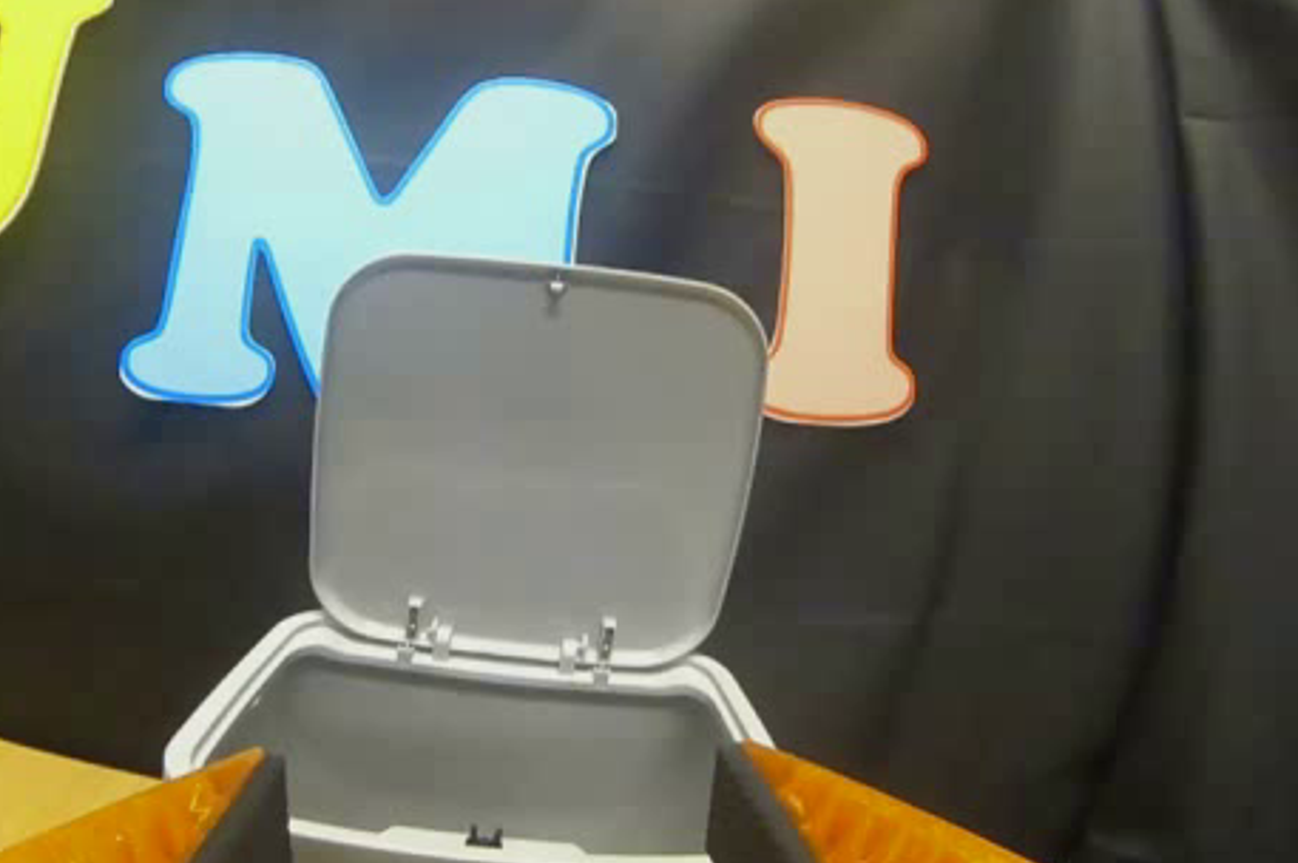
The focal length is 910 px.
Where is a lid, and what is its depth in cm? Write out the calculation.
Position in the image: (543, 390)
Edges: (317, 438), (749, 481)
Size in the image = sqrt((749 - 317)^2 + (481 - 438)^2) = 434 px
Real size ≈ 18.7 cm
Distance from the camera = focal length * real size / size in the image = 910 * 18.7 / 434 = 39.2 cm
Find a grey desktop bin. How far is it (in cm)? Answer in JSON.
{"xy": [492, 702], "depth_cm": 38.2}
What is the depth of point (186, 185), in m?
0.613
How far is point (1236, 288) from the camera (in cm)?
61.8
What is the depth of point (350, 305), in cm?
36.1
